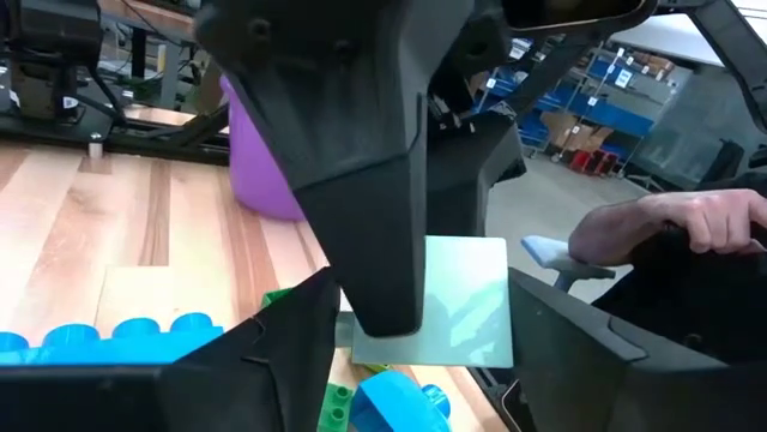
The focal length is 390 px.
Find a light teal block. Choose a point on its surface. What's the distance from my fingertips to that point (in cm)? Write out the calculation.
Where the fingertips would meet: pixel (421, 287), depth ≈ 11.0 cm
Light teal block: pixel (450, 306), depth ≈ 9.9 cm
Forward = object depth − fingertip depth = 9.9 − 11.0 = -1.1 cm
Right of the fingertips ≈ 0.6 cm
Down from the fingertips ≈ 0.3 cm
Straight-line distance = √(forward² + right² + down²) = √((-1.1)² + 0.6² + 0.3²) = 1.3 cm
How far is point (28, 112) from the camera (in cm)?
41.2
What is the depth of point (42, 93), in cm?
40.6
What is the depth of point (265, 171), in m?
0.404
